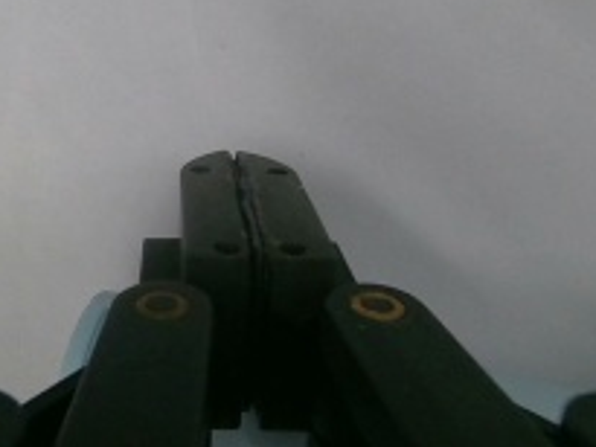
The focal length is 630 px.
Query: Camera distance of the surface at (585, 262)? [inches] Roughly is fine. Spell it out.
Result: five inches
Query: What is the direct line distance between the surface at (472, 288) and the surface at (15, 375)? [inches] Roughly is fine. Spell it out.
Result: three inches
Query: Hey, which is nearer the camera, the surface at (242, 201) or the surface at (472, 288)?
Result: the surface at (242, 201)
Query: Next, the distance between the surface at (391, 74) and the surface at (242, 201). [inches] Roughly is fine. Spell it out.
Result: two inches
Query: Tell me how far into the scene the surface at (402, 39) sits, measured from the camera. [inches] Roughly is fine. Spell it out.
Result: five inches
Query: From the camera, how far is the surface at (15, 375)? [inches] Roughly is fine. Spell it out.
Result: five inches
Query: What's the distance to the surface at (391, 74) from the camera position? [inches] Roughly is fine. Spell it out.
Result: five inches
